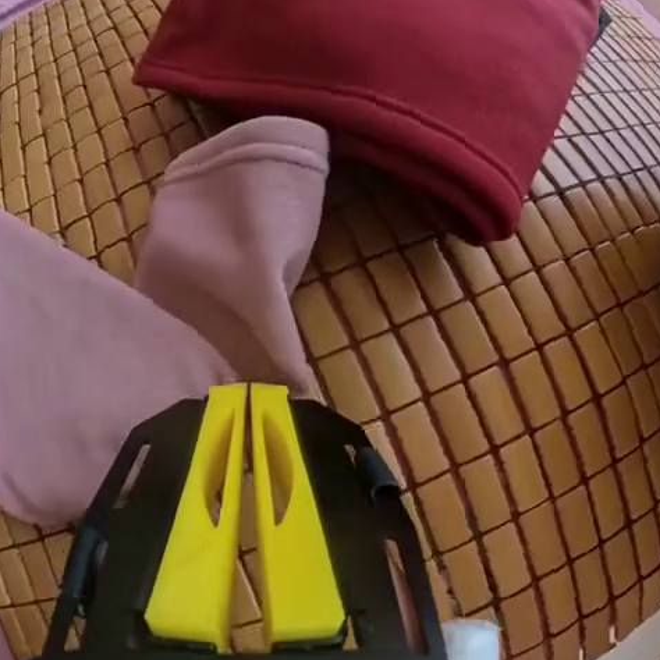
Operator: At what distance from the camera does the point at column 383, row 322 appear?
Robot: Around 22.3 centimeters.
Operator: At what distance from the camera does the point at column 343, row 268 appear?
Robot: Around 23.3 centimeters.
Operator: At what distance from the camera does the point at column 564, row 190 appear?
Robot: Around 25.0 centimeters.
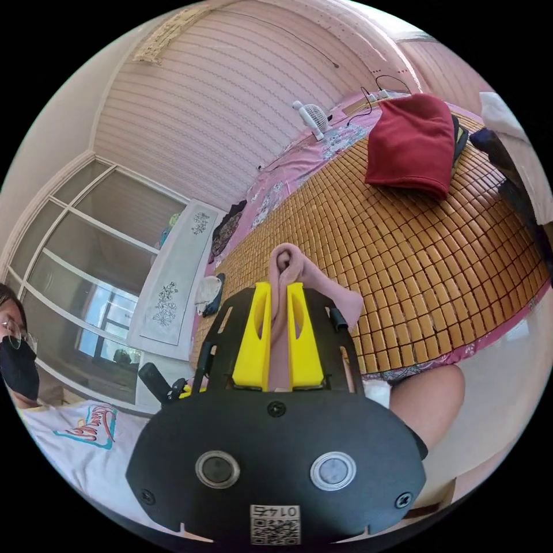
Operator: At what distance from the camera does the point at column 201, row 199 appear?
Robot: Around 201.4 centimeters.
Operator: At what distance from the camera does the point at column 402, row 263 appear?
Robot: Around 29.7 centimeters.
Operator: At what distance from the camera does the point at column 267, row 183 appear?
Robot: Around 129.6 centimeters.
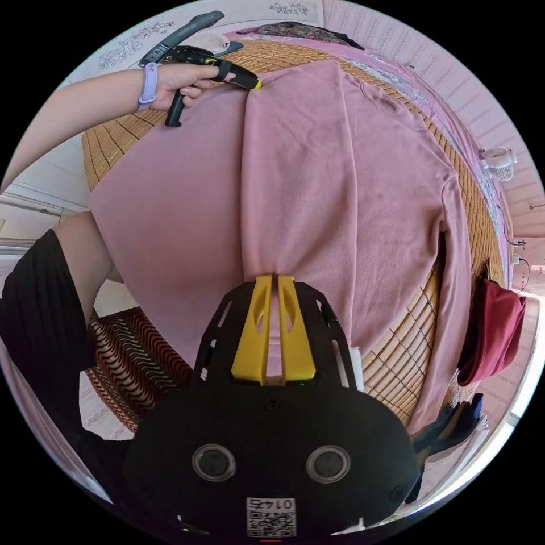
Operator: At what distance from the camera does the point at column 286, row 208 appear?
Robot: Around 17.5 centimeters.
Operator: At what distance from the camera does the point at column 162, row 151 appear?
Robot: Around 17.4 centimeters.
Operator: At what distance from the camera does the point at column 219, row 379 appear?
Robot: Around 5.4 centimeters.
